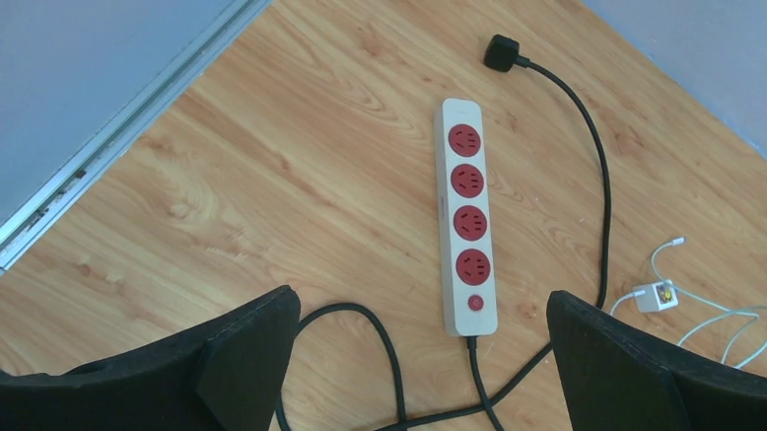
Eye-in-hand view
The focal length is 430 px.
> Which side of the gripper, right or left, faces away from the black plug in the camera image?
left
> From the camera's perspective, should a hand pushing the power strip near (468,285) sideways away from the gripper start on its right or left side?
left
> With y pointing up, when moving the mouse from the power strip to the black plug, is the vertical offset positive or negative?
positive
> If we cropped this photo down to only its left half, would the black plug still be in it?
no
